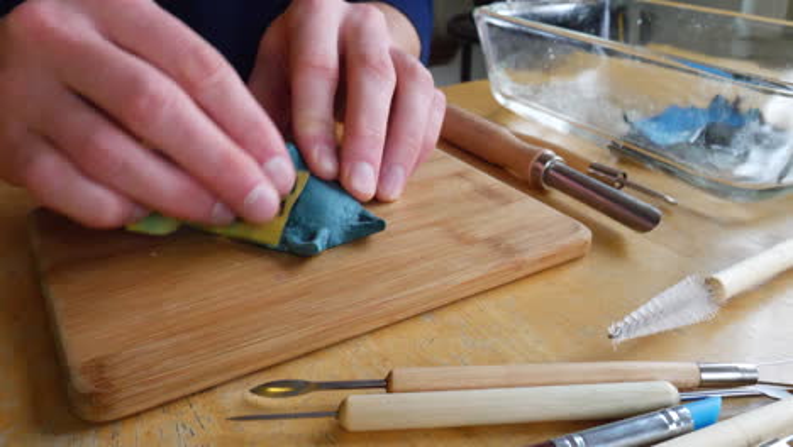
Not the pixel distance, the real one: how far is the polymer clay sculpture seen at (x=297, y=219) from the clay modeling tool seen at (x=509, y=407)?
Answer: The estimated distance from the clay modeling tool seen at (x=509, y=407) to the polymer clay sculpture seen at (x=297, y=219) is 14.0 cm.
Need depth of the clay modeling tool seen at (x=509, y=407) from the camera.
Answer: The depth of the clay modeling tool seen at (x=509, y=407) is 30.4 cm.
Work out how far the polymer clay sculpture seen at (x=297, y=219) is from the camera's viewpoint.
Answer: The polymer clay sculpture seen at (x=297, y=219) appears at a camera distance of 39.4 cm.
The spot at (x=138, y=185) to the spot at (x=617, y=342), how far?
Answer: Straight-line distance, the spot at (x=138, y=185) to the spot at (x=617, y=342): 21.0 cm.
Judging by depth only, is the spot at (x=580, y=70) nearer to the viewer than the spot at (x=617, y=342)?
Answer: No
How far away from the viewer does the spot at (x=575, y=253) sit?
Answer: The image puts the spot at (x=575, y=253) at a depth of 40.4 cm.
